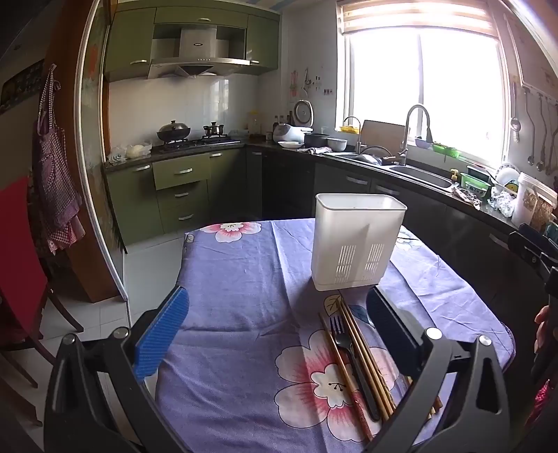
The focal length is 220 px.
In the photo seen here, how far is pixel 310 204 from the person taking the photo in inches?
56.36

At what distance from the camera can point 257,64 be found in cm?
173.0

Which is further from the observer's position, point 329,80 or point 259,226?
point 329,80

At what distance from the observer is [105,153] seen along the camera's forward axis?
136.4cm

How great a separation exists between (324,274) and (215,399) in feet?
0.822

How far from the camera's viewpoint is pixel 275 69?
1.890 metres

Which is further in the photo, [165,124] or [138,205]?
[165,124]

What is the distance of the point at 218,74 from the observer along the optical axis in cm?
186.9

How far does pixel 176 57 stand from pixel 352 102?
1.611m

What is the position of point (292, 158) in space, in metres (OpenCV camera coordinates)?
(0.105, -0.485, 1.431)

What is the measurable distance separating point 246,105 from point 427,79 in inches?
78.20

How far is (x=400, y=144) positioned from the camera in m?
1.223

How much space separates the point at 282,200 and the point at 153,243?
1232 mm

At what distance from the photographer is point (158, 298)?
48.25 inches

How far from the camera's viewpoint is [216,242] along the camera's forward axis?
506 millimetres

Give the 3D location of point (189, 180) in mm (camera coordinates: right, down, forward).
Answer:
(-717, -391, 1616)

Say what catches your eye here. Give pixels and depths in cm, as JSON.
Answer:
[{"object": "black fork", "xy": [345, 348], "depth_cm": 25.5}, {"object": "white holder", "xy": [359, 244], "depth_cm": 31.6}, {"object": "purple flowered cloth", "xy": [237, 278], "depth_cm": 39.0}]

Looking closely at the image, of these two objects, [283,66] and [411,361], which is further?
[283,66]
